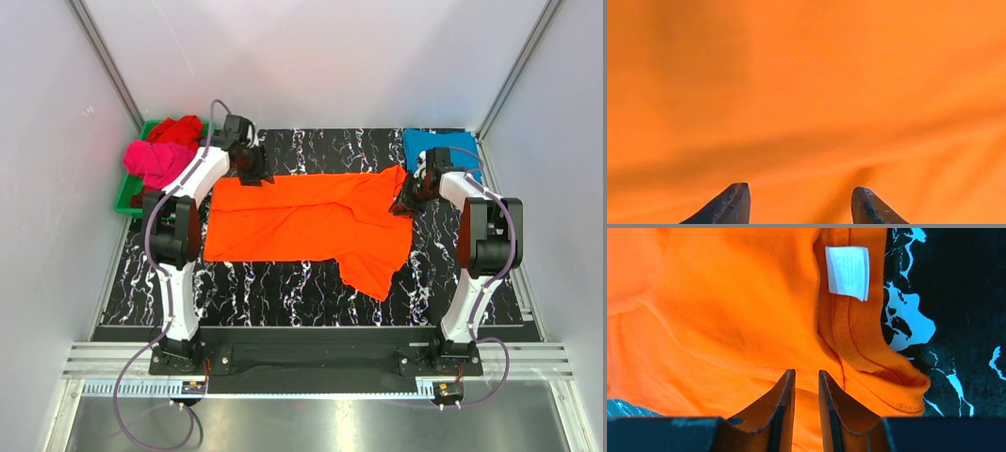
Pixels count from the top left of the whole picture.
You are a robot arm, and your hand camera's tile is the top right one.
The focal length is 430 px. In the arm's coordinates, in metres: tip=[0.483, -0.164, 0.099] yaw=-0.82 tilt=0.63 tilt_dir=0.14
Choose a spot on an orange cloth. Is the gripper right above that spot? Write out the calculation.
Orange cloth: pixel (804, 37)
Going straight down, the gripper lands at: (739, 121)
Gap right in the picture ≈ 0.035 m
Gap up in the picture ≈ 0.042 m
Picture right, in the arm's axes = (cos(yaw), sin(yaw)) = (cos(-0.82), sin(-0.82)) = (0.682, -0.731)
Picture up, in the arm's axes = (-sin(yaw), cos(yaw)) = (0.731, 0.682)
Move = gap right × picture right + gap up × picture up = 0.035 × (0.682, -0.731) + 0.042 × (0.731, 0.682) = (0.055, 0.003) m
Goal = tip + move = (0.483, -0.164) + (0.055, 0.003) = (0.538, -0.161) m
Length of the move = √(0.055² + 0.003²) = 0.055 m
Lined up (within 0.02 m)? 0.055 ≥ 0.02, so no
